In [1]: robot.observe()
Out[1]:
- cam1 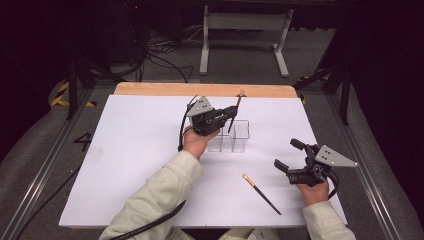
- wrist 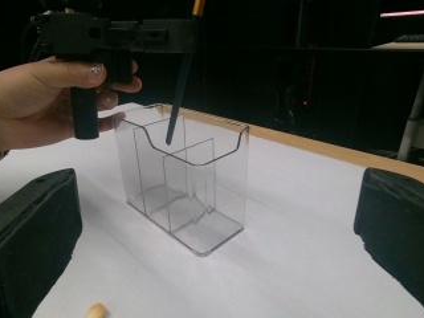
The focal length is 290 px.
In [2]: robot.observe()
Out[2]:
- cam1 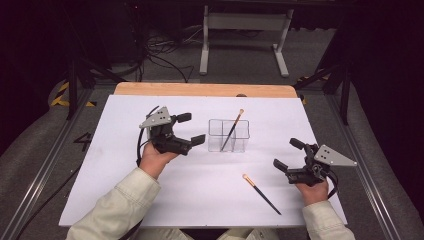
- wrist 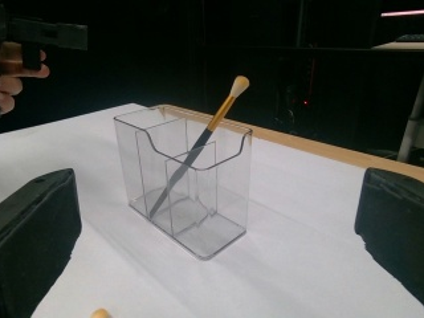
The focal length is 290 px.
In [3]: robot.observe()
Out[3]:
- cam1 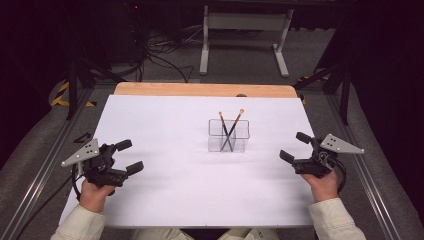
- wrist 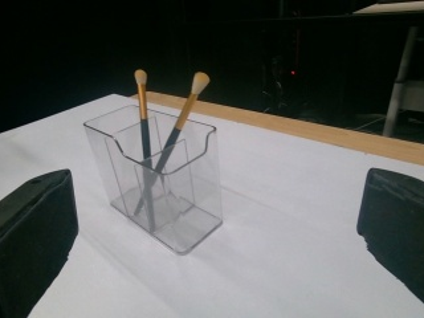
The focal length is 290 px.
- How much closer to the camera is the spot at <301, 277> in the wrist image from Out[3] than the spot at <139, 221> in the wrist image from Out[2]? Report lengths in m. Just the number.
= 0.061
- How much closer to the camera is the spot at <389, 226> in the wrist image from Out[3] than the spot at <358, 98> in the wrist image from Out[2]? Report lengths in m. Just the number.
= 1.483
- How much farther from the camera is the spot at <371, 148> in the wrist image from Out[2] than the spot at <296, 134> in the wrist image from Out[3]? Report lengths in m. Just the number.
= 1.552
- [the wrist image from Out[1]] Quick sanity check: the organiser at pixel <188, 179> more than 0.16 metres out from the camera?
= Yes.
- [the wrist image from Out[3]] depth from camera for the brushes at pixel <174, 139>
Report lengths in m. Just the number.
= 0.266
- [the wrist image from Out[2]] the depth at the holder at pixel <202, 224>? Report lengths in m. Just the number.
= 0.227
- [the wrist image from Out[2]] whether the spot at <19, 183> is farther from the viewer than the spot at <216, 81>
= No.
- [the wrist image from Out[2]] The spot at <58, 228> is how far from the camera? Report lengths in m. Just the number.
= 0.073
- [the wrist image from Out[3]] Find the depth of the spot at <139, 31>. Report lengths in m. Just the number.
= 1.423
